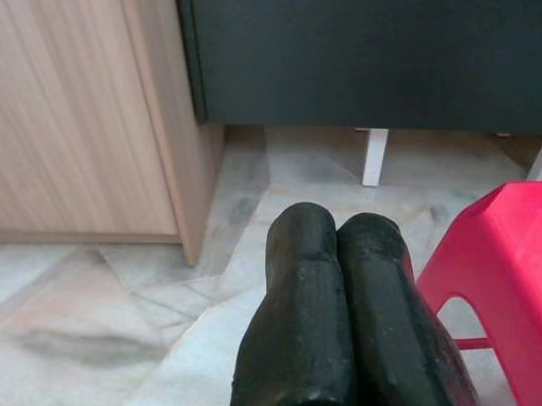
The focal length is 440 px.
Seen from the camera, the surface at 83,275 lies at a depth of 84.0 cm.
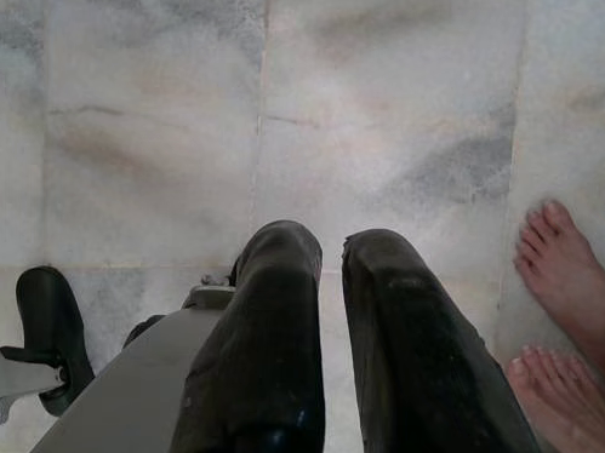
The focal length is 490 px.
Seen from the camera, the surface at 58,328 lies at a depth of 61.3 cm.
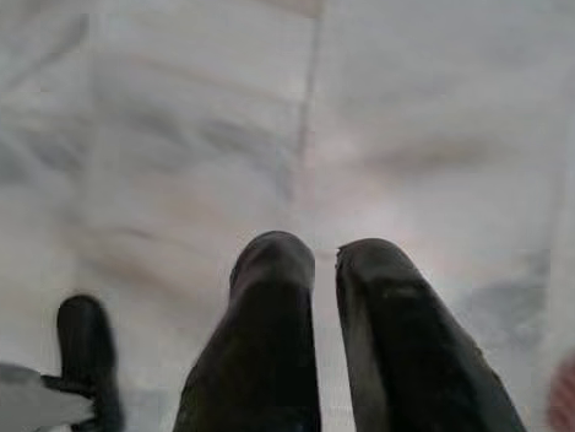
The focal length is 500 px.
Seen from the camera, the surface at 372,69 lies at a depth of 65.0 cm.
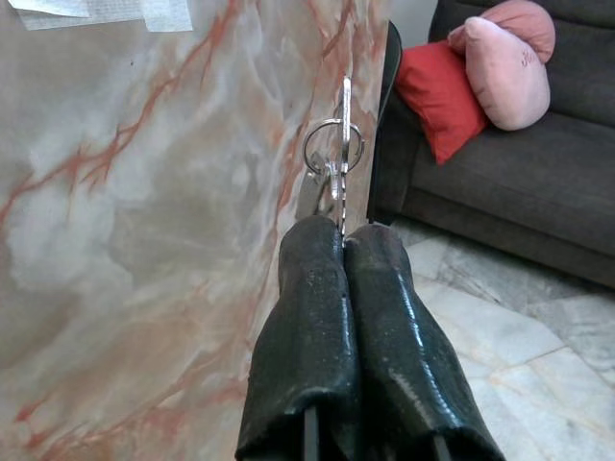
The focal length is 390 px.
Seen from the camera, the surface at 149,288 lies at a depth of 26.5 cm.
